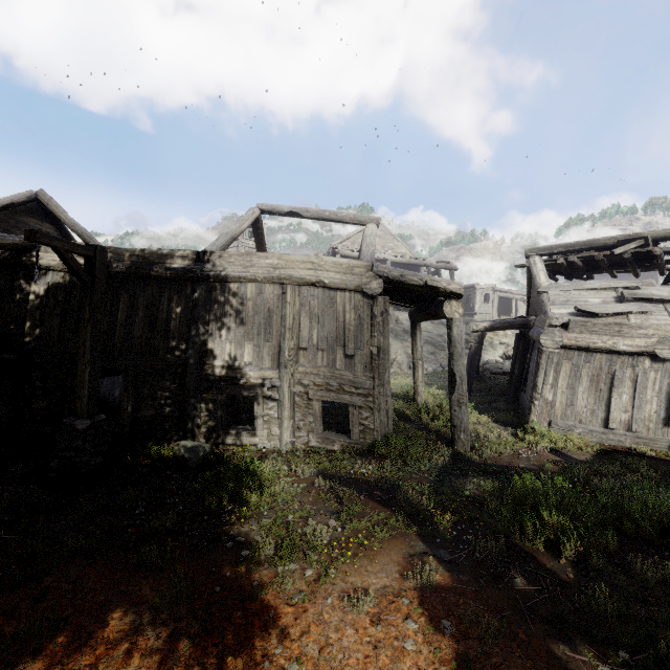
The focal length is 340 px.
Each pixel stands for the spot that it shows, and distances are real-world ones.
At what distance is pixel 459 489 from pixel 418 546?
2080 mm

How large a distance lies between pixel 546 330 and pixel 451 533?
23.0ft

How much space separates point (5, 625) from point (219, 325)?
626 cm

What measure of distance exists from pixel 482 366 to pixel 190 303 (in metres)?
21.4

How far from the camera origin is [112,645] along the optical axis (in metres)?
3.25

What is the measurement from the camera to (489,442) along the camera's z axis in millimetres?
9148

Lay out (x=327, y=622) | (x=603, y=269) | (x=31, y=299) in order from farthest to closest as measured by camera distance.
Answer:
(x=603, y=269), (x=31, y=299), (x=327, y=622)

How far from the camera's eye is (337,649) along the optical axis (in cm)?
321

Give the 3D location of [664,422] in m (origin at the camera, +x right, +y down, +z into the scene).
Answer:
(8.36, 2.22, 8.51)

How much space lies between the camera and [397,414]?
11602 mm

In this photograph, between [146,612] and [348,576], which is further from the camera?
[348,576]

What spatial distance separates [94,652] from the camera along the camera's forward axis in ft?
10.4

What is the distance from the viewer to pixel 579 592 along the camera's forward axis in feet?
12.6

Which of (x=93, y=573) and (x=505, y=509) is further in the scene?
(x=505, y=509)

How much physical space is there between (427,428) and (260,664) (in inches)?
321

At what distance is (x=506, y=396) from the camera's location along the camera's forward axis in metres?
15.2

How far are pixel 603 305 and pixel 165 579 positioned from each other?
1178cm

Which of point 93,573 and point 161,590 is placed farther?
point 93,573

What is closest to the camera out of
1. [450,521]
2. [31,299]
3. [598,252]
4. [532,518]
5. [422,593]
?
[422,593]

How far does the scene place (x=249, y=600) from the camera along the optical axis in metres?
3.77

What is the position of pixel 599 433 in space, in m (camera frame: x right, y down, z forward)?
(7.16, 2.68, 9.07)

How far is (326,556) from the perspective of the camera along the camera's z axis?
14.9 ft

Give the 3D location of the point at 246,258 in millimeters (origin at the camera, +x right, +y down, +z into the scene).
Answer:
(-2348, -2042, 8891)
